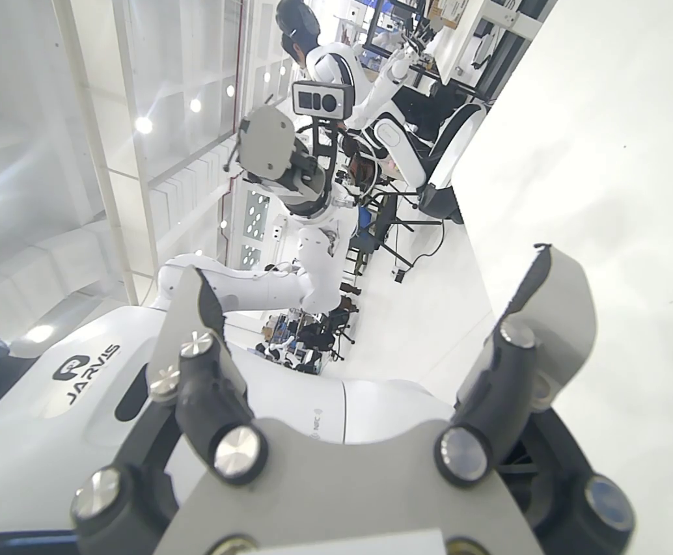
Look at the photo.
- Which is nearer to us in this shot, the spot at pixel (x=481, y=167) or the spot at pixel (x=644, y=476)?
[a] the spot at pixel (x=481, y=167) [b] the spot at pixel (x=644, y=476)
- b
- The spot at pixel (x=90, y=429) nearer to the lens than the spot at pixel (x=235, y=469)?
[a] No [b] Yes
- a
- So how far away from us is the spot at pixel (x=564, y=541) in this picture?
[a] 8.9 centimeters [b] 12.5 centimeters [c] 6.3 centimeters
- c
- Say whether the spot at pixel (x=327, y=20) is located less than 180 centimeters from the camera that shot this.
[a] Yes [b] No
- b
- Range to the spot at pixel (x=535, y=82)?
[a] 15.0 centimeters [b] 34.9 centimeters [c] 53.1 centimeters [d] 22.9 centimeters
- b
